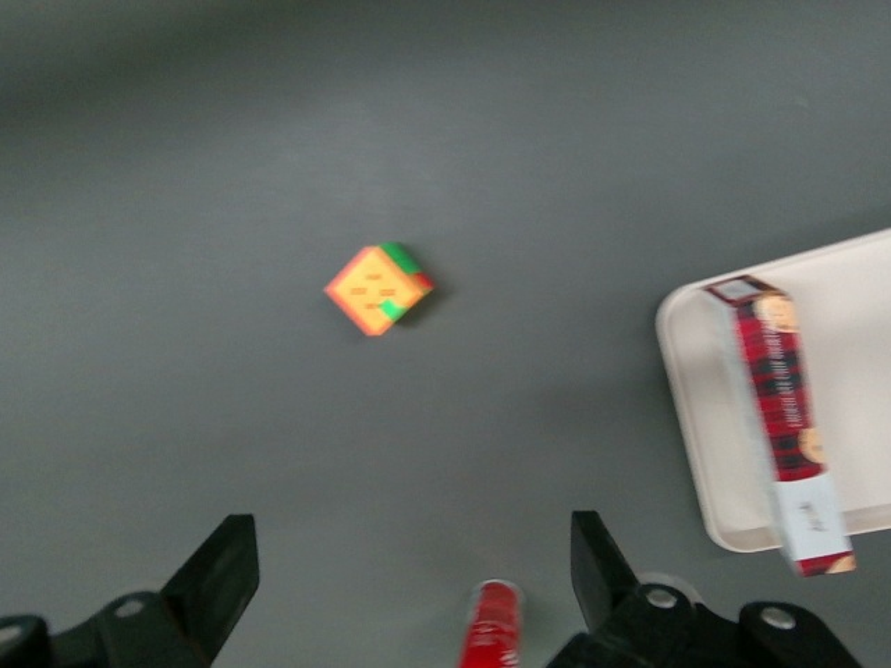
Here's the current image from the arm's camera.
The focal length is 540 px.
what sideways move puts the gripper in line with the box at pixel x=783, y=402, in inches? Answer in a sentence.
Relative to the jaws, the side-to-side position of the box at pixel x=783, y=402 is 10.2in to the right.
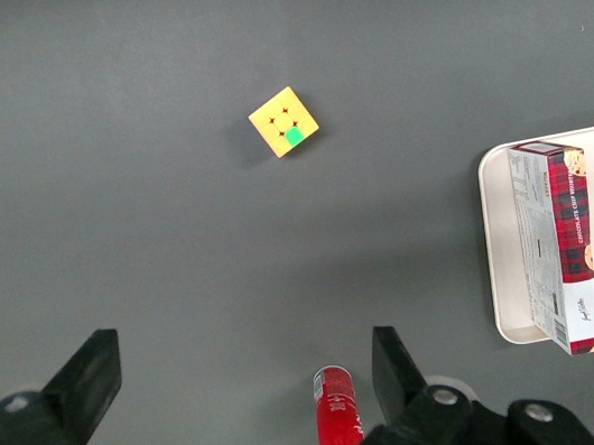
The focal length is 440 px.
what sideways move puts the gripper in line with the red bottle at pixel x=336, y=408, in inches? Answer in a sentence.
Relative to the jaws, the side-to-side position of the red bottle at pixel x=336, y=408 is 3.4in to the right.
